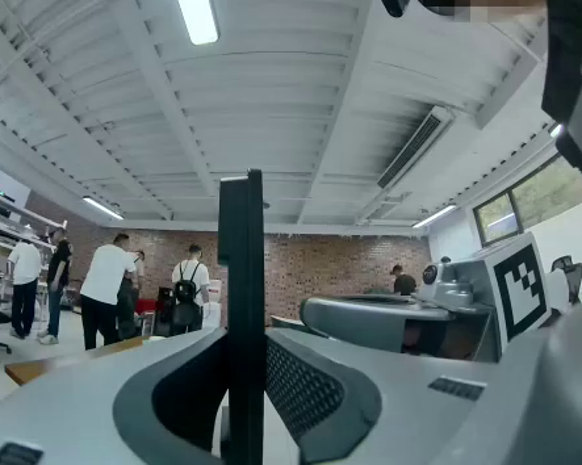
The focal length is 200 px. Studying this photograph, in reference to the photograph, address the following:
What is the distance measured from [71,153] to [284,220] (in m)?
4.328

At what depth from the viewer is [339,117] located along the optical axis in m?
1.855

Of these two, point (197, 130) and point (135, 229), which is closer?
point (197, 130)

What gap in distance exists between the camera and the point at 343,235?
461.8 cm

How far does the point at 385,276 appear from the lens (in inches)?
174.69

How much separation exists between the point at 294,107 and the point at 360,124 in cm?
81.5

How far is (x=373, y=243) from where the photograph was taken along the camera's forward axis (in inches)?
182.53

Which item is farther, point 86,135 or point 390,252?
point 390,252

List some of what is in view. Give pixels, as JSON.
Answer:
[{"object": "handset", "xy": [238, 283]}]

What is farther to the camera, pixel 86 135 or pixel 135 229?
pixel 135 229

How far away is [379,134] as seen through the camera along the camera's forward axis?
229.8cm

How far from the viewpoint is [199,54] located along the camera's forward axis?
117.7 centimetres

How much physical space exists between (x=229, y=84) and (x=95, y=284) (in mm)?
2607

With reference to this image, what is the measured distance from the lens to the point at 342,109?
1.761 m

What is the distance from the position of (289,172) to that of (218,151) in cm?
111.9

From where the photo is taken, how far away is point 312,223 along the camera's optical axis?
461.0 cm

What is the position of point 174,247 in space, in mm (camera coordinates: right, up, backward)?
(-2733, -390, -4134)

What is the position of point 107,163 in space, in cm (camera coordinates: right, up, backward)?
(-268.2, 102.5, -204.1)
